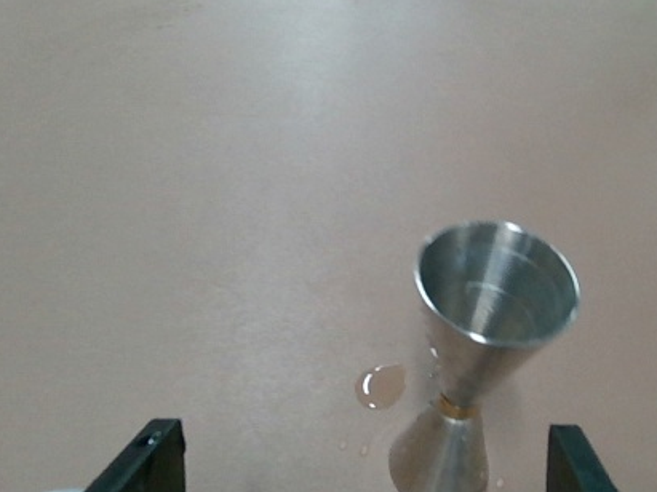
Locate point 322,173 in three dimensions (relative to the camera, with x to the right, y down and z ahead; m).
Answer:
(-0.003, -0.046, 0.392)

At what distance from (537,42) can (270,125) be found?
0.268 meters

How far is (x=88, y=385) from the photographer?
28.6 centimetres

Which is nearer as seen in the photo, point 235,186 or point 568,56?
point 235,186

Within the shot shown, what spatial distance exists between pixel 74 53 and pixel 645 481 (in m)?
0.464

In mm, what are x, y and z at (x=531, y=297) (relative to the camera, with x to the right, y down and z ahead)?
(63, 16, 186)

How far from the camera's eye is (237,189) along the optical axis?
38.0cm

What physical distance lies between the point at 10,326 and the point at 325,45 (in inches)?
12.52

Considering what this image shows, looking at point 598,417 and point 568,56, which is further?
point 568,56

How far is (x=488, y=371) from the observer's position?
0.183m

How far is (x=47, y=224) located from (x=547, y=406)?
0.277 meters

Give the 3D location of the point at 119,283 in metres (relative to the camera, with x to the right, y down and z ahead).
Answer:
(-0.104, 0.018, 0.327)

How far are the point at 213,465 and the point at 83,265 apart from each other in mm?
133

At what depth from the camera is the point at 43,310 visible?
0.314m

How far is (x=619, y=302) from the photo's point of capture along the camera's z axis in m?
0.322

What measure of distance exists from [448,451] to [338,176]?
0.198 metres

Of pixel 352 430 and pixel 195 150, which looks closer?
pixel 352 430

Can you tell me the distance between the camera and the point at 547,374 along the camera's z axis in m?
0.291

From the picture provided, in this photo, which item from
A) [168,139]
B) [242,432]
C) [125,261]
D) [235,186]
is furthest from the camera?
[168,139]

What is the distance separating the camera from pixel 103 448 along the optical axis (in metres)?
0.266

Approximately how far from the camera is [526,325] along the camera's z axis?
7.34 inches

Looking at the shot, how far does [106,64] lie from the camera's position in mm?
470

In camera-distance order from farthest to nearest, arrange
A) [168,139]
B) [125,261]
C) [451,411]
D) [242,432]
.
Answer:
[168,139]
[125,261]
[242,432]
[451,411]
